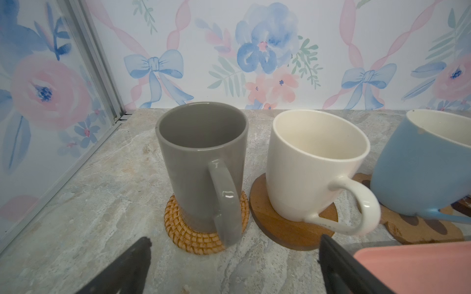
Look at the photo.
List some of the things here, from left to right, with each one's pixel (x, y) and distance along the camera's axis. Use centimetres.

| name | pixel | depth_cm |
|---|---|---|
| gray mug | [184, 169] | 11.9 |
| brown cork coaster | [192, 241] | 17.7 |
| round wooden coaster | [301, 236] | 17.9 |
| white mug | [313, 155] | 11.7 |

